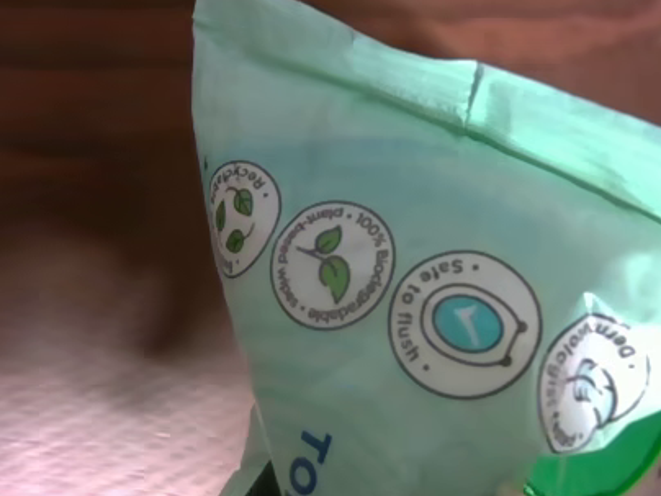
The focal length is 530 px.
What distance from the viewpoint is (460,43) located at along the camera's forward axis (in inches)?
7.23

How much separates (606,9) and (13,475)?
26.4 centimetres

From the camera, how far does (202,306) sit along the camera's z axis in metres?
0.150

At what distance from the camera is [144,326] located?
0.470 ft

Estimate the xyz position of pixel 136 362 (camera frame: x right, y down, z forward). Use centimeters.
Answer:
(-5.1, 3.1, 14.3)

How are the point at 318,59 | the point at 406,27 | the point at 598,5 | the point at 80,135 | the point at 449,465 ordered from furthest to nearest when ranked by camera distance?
the point at 598,5, the point at 406,27, the point at 318,59, the point at 80,135, the point at 449,465

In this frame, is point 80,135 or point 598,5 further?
point 598,5

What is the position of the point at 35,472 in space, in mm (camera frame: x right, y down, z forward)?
(-74, 56, 134)

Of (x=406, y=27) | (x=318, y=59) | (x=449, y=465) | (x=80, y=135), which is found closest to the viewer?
(x=449, y=465)

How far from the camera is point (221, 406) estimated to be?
0.510 ft

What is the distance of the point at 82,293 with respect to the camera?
0.445ft

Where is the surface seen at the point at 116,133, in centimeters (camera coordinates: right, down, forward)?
(-5.3, -2.8, 13.5)

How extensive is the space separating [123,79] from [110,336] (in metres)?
0.065

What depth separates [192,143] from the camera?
0.144m

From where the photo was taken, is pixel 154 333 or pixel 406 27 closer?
pixel 154 333

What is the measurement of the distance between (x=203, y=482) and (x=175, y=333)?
46mm

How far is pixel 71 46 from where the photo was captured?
0.129 metres

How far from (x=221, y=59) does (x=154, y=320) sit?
0.070 meters

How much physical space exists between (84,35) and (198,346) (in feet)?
0.275

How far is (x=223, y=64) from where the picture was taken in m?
0.138

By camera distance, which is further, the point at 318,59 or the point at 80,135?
the point at 318,59

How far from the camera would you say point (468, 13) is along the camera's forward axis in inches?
7.25

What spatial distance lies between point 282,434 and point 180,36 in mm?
110
